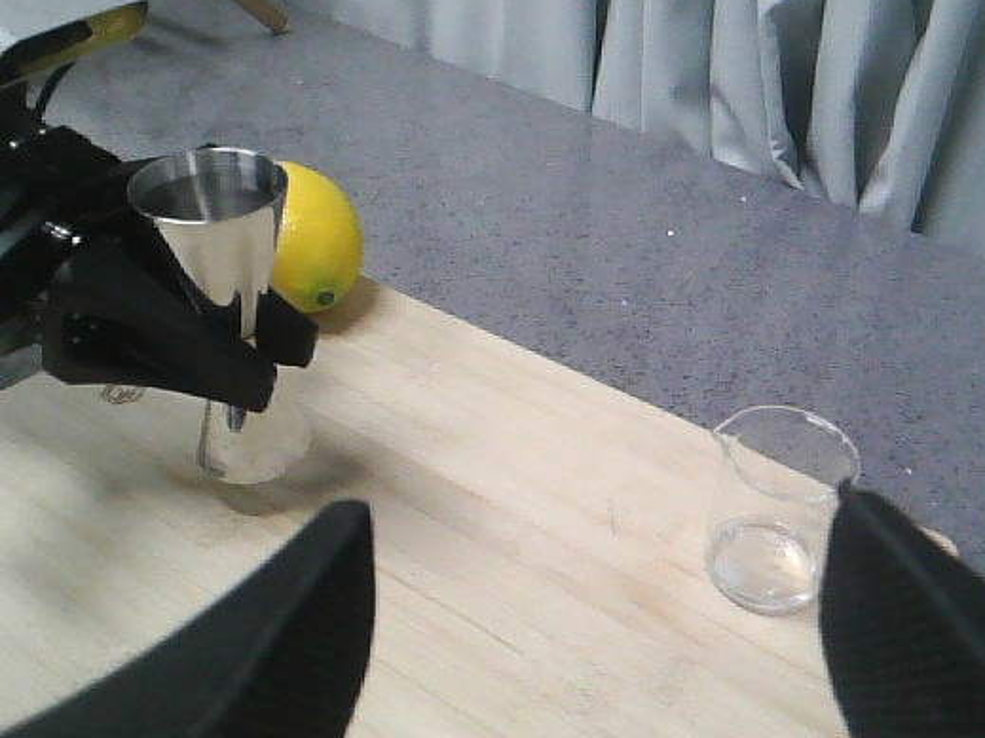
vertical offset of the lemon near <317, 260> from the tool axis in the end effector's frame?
You'd move 0.062 m down.

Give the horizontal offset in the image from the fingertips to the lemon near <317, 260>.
Close to 0.135 m to the left.

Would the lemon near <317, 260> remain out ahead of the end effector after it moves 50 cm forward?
no

